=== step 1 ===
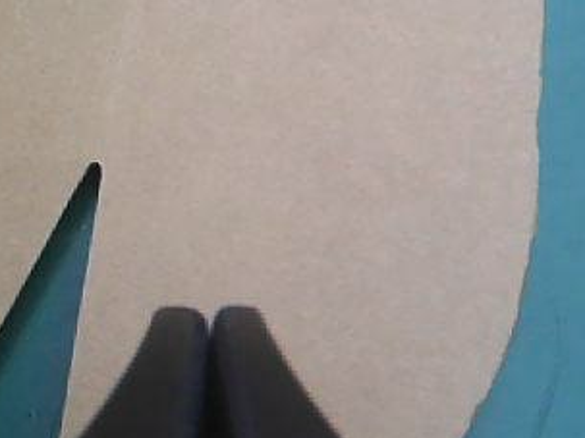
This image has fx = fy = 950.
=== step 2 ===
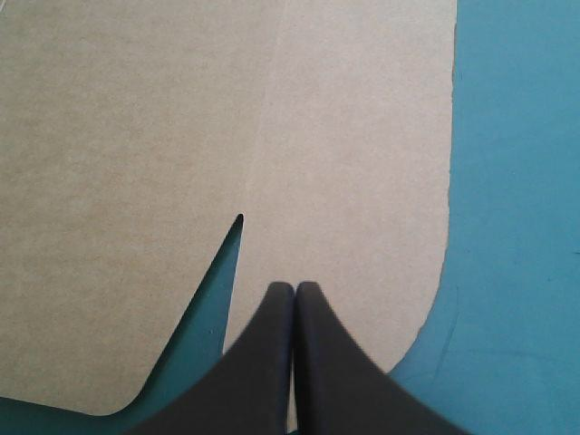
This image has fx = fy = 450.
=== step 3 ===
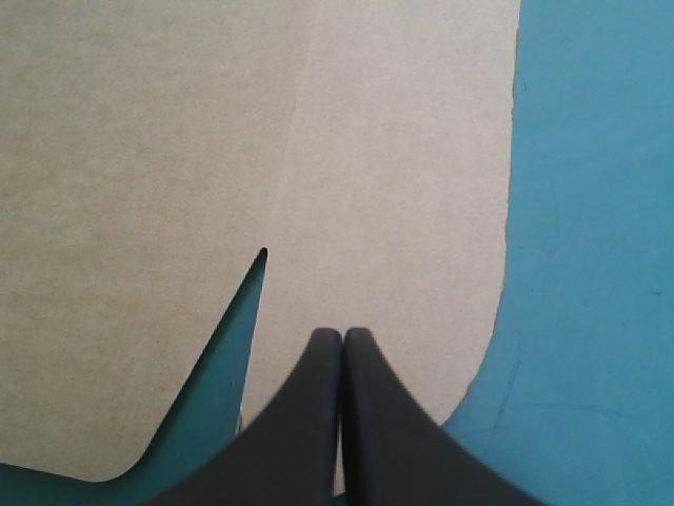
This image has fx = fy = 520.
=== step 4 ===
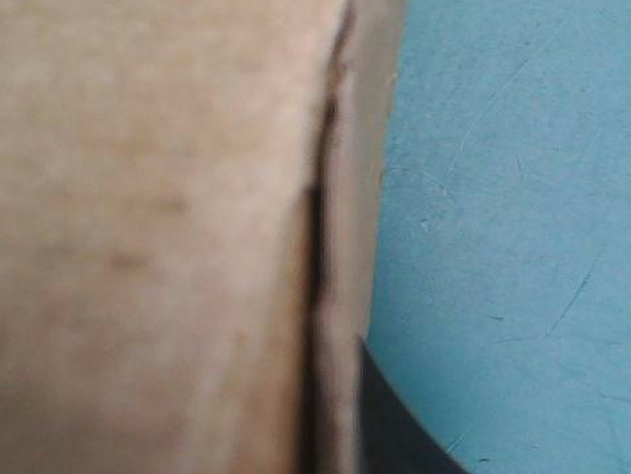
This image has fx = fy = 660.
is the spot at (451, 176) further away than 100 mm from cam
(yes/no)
yes

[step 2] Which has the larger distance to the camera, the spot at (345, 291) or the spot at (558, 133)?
spot at (558, 133)

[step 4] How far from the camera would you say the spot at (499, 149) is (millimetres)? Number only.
283

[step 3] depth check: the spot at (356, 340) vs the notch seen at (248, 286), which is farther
notch seen at (248, 286)

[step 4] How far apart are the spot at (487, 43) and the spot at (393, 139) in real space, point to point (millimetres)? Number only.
60

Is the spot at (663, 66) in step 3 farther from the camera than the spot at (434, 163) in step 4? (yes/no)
no

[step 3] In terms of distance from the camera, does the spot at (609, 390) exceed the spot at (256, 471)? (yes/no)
yes

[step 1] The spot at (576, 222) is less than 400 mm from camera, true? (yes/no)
yes

